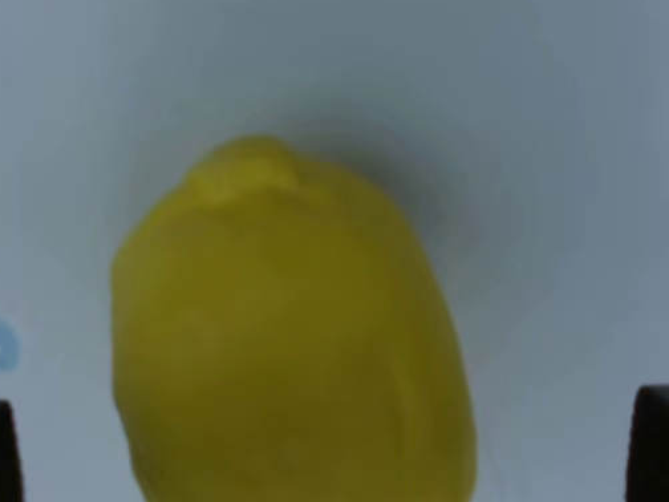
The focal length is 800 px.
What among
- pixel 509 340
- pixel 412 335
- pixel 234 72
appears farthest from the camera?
pixel 509 340

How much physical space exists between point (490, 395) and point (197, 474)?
0.103m

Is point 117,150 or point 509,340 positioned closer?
point 117,150

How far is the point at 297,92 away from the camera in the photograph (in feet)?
0.549

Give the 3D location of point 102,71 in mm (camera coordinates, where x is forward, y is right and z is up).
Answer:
(158, -46, 36)

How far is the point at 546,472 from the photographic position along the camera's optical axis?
0.218 meters

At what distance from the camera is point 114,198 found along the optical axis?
16.7 centimetres

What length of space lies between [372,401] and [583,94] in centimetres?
9.5

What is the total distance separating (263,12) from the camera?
0.527 ft

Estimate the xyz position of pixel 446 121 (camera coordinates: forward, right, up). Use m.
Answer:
(0.177, 0.025, 0.029)

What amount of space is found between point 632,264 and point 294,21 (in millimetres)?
103

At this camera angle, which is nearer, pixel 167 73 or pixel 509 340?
pixel 167 73

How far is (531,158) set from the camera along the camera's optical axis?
7.30 inches

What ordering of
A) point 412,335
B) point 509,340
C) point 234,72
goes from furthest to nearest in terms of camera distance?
1. point 509,340
2. point 234,72
3. point 412,335

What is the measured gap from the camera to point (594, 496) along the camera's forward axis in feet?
0.733

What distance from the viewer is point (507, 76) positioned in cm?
17.7

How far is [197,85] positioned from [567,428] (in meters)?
0.130

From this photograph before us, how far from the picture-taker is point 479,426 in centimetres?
20.8

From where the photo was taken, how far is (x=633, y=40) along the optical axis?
0.182m

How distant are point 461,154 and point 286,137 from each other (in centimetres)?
4.0

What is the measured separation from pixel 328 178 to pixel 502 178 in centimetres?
5.8

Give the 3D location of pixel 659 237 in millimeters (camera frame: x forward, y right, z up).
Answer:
(200, 79, 3)

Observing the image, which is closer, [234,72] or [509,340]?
[234,72]
